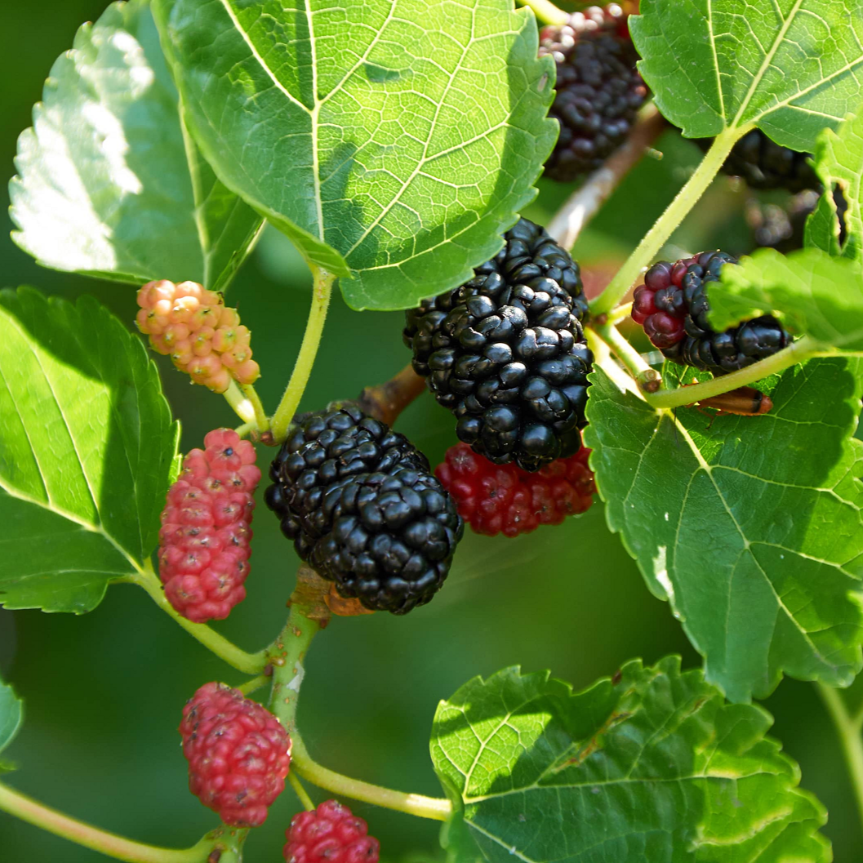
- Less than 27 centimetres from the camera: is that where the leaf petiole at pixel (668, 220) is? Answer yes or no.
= Yes.
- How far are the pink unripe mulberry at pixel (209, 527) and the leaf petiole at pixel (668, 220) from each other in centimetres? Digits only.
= 5.9
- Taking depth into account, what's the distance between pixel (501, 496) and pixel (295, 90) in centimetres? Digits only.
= 4.7
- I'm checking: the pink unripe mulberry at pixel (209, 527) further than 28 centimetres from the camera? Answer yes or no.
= No.
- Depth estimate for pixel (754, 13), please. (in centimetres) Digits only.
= 13.6
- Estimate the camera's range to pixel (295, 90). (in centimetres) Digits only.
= 13.0
